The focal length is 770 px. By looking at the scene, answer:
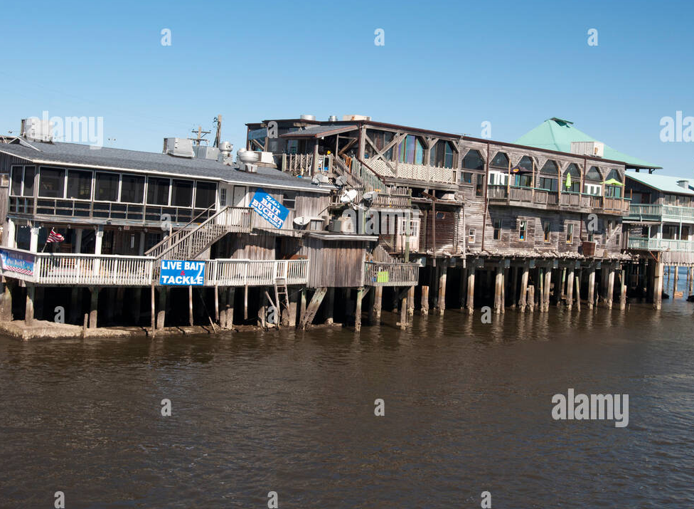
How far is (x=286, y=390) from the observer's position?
29683 millimetres

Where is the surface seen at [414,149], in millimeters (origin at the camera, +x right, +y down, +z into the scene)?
(4681, -7247, 52546)

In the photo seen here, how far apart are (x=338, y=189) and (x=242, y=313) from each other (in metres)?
9.08

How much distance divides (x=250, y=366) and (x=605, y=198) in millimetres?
41172

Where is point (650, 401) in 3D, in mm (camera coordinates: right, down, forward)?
(12656, 6131, 31339)

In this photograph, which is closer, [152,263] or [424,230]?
[152,263]

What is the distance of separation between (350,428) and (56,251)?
21.5m

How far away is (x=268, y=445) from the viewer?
77.1 feet

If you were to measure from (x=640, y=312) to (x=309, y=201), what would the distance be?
111 ft

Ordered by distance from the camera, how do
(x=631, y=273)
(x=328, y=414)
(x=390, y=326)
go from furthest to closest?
1. (x=631, y=273)
2. (x=390, y=326)
3. (x=328, y=414)

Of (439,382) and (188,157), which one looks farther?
(188,157)

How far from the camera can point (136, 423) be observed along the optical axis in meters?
24.8

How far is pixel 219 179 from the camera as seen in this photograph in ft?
131

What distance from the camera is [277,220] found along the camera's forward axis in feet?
138

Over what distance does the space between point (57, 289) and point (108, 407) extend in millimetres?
16689

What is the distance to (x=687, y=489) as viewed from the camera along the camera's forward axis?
21.5 meters

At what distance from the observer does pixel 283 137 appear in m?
52.6

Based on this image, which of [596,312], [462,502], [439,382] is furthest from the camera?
[596,312]

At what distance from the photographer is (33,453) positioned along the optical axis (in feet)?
71.0

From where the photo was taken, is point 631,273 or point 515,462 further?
point 631,273

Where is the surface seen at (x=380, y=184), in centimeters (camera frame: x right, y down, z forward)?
(209, -444, 4821)

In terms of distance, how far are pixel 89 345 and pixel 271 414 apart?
1196 cm

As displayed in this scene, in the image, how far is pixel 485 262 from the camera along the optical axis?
57285 mm
